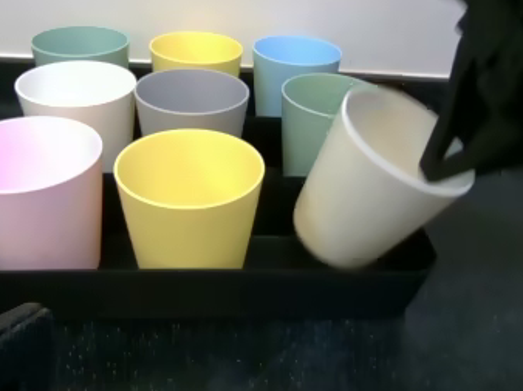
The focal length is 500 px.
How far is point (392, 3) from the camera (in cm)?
49.6
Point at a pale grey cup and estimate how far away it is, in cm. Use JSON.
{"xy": [191, 98], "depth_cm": 38.7}
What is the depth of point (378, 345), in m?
0.288
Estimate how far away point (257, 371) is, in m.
0.265
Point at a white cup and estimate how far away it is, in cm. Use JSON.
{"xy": [369, 200], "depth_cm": 26.1}
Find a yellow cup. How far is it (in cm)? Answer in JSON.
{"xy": [191, 169], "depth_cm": 30.4}
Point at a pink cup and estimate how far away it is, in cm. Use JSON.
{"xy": [22, 169], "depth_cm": 28.5}
